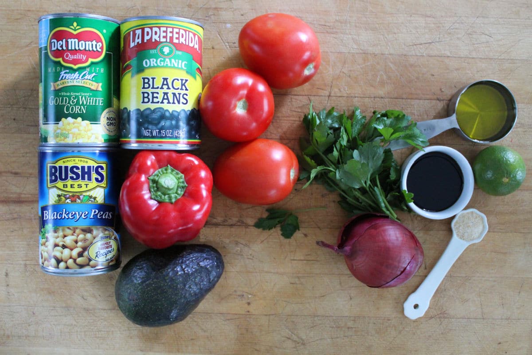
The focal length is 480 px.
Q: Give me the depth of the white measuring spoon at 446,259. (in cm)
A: 46.0 centimetres
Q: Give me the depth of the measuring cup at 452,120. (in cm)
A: 44.3 centimetres
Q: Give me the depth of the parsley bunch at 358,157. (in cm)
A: 40.4 centimetres
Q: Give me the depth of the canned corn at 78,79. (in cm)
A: 37.7 centimetres
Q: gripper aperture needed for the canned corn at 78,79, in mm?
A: 61 millimetres
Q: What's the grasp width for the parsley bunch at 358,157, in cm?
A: 9.2 centimetres
